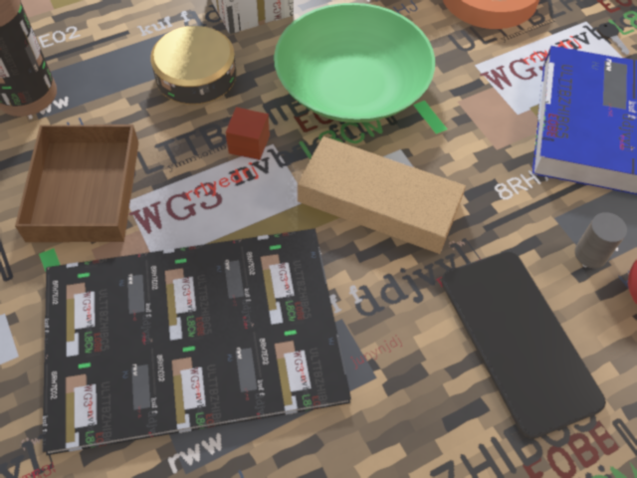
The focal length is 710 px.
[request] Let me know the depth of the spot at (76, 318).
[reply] 59.5 cm
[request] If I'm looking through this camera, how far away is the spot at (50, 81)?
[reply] 72.1 cm
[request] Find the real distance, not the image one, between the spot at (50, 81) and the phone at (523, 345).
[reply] 52.2 cm
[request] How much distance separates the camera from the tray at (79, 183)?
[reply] 67.6 cm
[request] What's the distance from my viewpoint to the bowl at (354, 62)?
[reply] 76.4 cm
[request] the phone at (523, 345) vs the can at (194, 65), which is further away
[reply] the can
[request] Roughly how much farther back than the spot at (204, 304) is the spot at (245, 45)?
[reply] 17.6 cm
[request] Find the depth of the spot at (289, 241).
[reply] 63.8 cm
